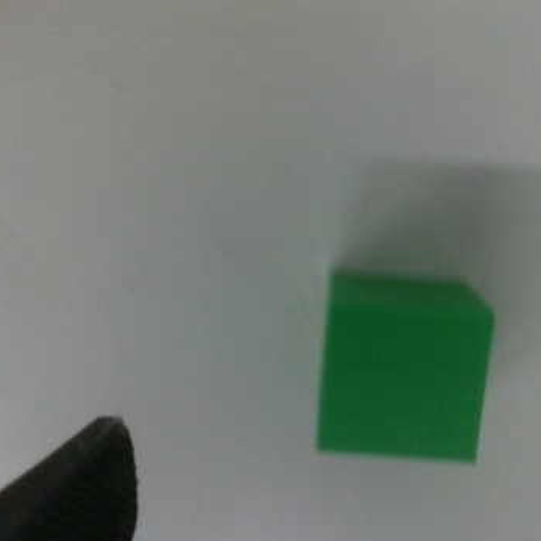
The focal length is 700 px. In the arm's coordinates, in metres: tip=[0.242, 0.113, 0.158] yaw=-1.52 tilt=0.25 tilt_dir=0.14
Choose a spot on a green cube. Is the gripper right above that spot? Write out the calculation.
Green cube: pixel (405, 366)
Going straight down, the gripper lands at: (336, 371)
Gap right in the picture ~ 0.019 m
Gap up in the picture ~ 0.001 m
Picture right, in the arm's axes = (cos(yaw), sin(yaw)) = (cos(-1.52), sin(-1.52)) = (0.051, -0.999)
Picture up, in the arm's axes = (-sin(yaw), cos(yaw)) = (0.999, 0.051)
Move = gap right * picture right + gap up * picture up = 0.019 * (0.051, -0.999) + 0.001 * (0.999, 0.051) = (0.002, -0.019) m
Target = tip + move = (0.242, 0.113) + (0.002, -0.019) = (0.244, 0.094) m
Distance to move = sqrt(0.002**2 + (-0.019)**2) = 0.019 m
Lined up (within 0.02 m)? 0.019 < 0.02, so yes
